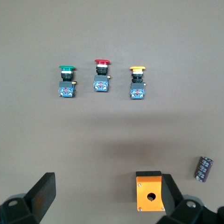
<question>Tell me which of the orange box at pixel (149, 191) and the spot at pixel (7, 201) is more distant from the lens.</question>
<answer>The orange box at pixel (149, 191).</answer>
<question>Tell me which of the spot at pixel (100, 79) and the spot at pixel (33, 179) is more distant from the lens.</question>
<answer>The spot at pixel (33, 179).</answer>
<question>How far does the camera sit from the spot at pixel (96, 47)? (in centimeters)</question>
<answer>Roughly 47.0 cm.</answer>
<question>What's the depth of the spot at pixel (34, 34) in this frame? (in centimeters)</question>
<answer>Roughly 48.0 cm.</answer>
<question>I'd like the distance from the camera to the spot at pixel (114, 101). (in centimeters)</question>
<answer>Roughly 48.3 cm.</answer>
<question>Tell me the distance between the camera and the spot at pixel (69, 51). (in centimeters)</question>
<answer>Roughly 47.8 cm.</answer>
